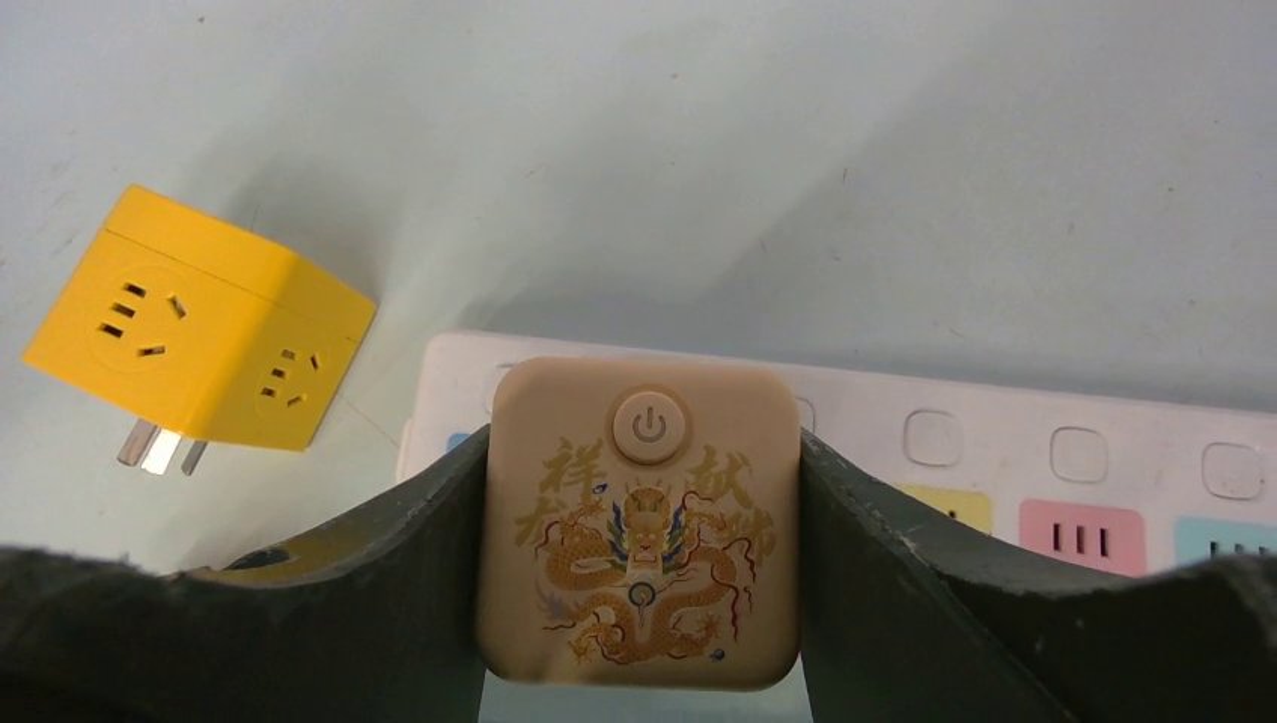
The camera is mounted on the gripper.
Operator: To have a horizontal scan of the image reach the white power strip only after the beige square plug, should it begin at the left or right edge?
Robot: left
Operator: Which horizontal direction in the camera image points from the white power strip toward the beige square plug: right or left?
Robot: left
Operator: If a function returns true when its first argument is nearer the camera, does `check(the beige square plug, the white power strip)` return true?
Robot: yes
